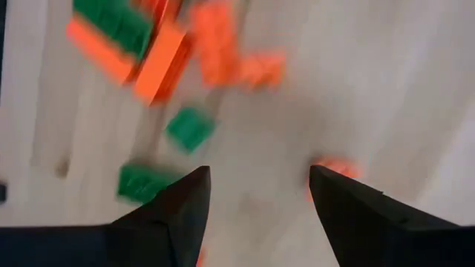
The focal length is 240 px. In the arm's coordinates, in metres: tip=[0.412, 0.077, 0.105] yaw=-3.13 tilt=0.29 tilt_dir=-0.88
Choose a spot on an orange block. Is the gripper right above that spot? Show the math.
Orange block: pixel (93, 43)
Spot straight below the gripper: (271, 139)
Gap right in the image ~ -0.144 m
Gap up in the image ~ 0.080 m
Image right, in the arm's axes = (cos(yaw), sin(yaw)) = (cos(-3.13), sin(-3.13)) = (-1.000, -0.012)
Image up, in the arm's axes = (-sin(yaw), cos(yaw)) = (0.012, -1.000)
Move = gap right * image right + gap up * image up = -0.144 * (-1.000, -0.012) + 0.080 * (0.012, -1.000) = (0.145, -0.078) m
Target = tip + move = (0.412, 0.077) + (0.145, -0.078) = (0.557, -0.001) m
Length of the move = sqrt(0.145**2 + (-0.078)**2) = 0.165 m
Lined up (within 0.02 m)? 0.165 >= 0.02, so no
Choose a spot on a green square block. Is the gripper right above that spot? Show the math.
Green square block: pixel (190, 128)
Spot straight below the gripper: (271, 139)
Gap right in the image ~ -0.069 m
Gap up in the image ~ 0.009 m
Image right, in the arm's axes = (cos(yaw), sin(yaw)) = (cos(-3.13), sin(-3.13)) = (-1.000, -0.012)
Image up, in the arm's axes = (-sin(yaw), cos(yaw)) = (0.012, -1.000)
Move = gap right * image right + gap up * image up = -0.069 * (-1.000, -0.012) + 0.009 * (0.012, -1.000) = (0.069, -0.008) m
Target = tip + move = (0.412, 0.077) + (0.069, -0.008) = (0.481, 0.069) m
Length of the move = sqrt(0.069**2 + (-0.008)**2) = 0.069 m
Lined up (within 0.02 m)? 0.069 >= 0.02, so no
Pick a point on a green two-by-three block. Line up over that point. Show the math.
Green two-by-three block: pixel (124, 24)
Spot straight below the gripper: (271, 139)
Gap right in the image ~ -0.110 m
Gap up in the image ~ 0.090 m
Image right, in the arm's axes = (cos(yaw), sin(yaw)) = (cos(-3.13), sin(-3.13)) = (-1.000, -0.012)
Image up, in the arm's axes = (-sin(yaw), cos(yaw)) = (0.012, -1.000)
Move = gap right * image right + gap up * image up = -0.110 * (-1.000, -0.012) + 0.090 * (0.012, -1.000) = (0.111, -0.089) m
Target = tip + move = (0.412, 0.077) + (0.111, -0.089) = (0.523, -0.012) m
Length of the move = sqrt(0.111**2 + (-0.089)**2) = 0.142 m
Lined up before the move (within 0.02 m)? 0.142 >= 0.02, so no
